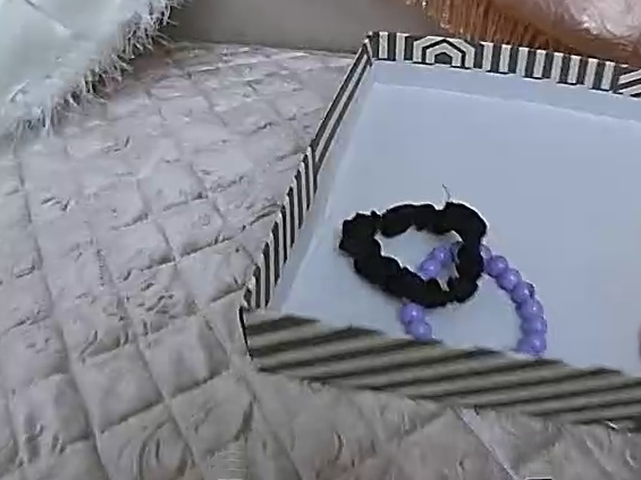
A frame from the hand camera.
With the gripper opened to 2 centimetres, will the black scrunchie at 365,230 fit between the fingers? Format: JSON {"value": false}
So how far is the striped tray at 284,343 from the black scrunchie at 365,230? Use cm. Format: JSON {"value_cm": 7.6}
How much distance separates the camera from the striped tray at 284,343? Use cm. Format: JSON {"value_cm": 25.0}
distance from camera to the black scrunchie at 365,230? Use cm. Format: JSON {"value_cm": 30.2}
